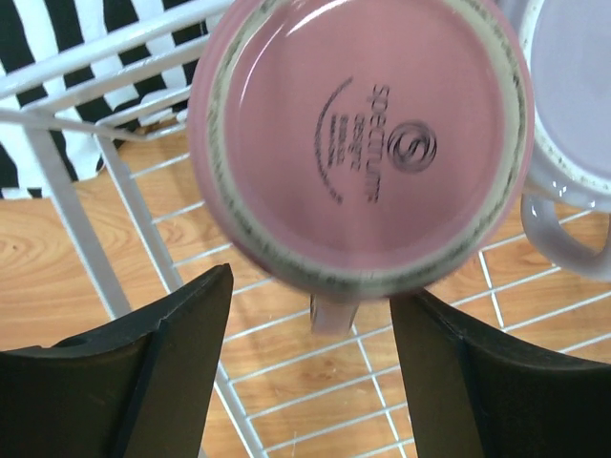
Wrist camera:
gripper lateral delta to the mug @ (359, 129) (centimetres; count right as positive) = 1.2
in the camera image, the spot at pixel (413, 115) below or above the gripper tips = above
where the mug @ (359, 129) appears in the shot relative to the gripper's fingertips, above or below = above
